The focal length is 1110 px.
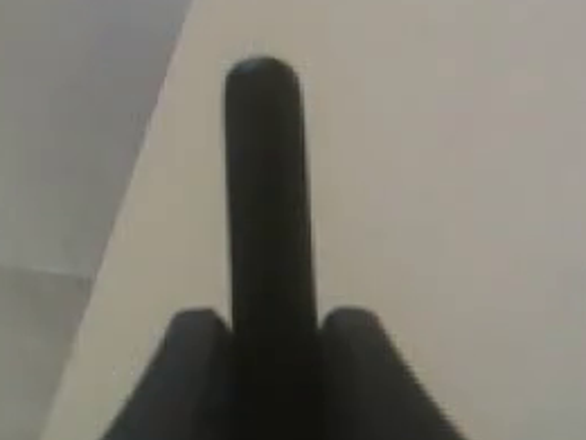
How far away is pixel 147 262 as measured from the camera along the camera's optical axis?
42.6 cm

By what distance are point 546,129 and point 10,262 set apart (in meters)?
0.314

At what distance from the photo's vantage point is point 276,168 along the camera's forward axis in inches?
4.60

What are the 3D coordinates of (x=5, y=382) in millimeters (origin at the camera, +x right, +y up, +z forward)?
(-137, -76, 536)

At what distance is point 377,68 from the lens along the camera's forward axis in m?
0.335

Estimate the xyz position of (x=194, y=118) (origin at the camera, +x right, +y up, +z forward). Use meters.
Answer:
(-0.037, 0.039, 0.420)

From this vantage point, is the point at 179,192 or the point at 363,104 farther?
the point at 179,192

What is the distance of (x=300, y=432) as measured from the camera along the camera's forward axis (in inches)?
4.29

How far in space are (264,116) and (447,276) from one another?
181 millimetres

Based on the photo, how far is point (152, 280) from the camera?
1.376ft

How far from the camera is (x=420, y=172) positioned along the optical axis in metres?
0.309

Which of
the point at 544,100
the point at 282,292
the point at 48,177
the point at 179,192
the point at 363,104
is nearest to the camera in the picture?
the point at 282,292

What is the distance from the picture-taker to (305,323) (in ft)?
0.368

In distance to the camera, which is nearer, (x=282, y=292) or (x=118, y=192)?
(x=282, y=292)

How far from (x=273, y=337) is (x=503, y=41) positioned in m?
0.200

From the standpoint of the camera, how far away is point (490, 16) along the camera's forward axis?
0.300 m

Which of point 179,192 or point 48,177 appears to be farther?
point 48,177

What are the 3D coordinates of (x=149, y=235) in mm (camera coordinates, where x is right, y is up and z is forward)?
(-55, -6, 429)

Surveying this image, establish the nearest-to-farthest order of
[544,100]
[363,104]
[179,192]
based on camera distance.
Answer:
[544,100], [363,104], [179,192]

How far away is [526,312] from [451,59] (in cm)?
7.8

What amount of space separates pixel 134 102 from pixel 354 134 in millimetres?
214

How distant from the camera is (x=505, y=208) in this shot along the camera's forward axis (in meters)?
0.281

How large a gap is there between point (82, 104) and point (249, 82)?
0.407 meters
